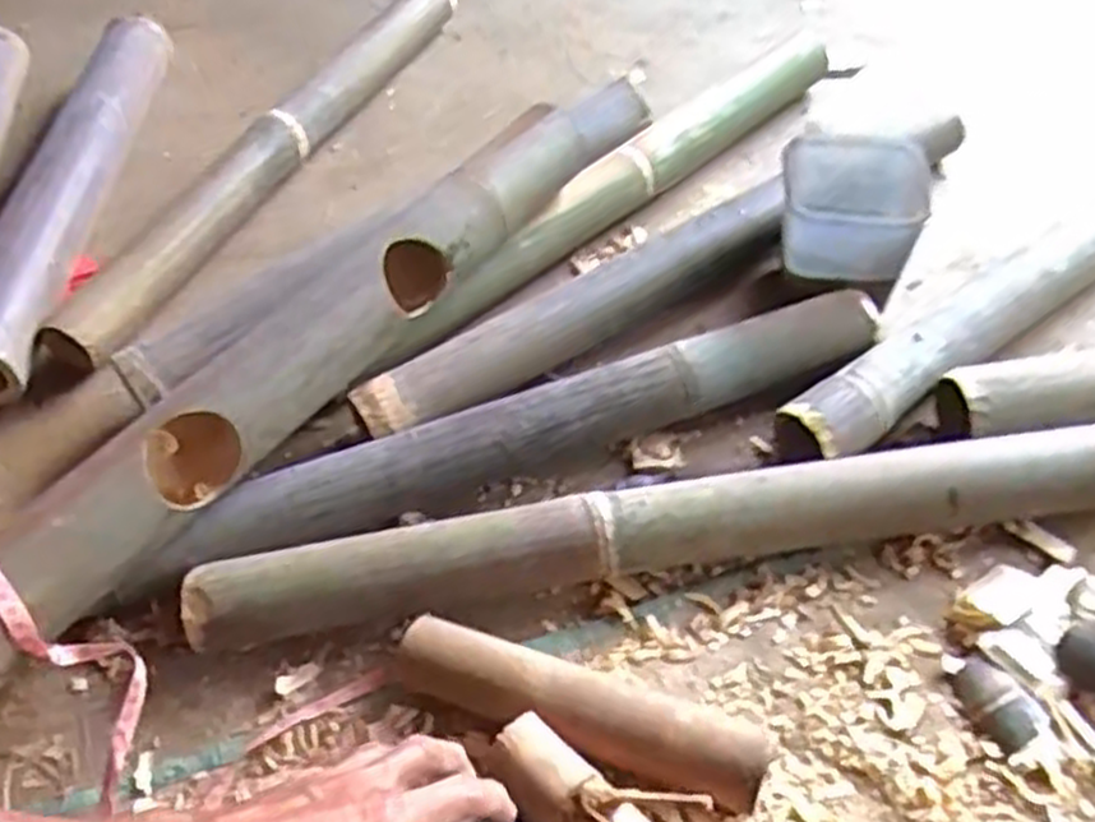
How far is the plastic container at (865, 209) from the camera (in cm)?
80.9
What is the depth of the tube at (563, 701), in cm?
62.0
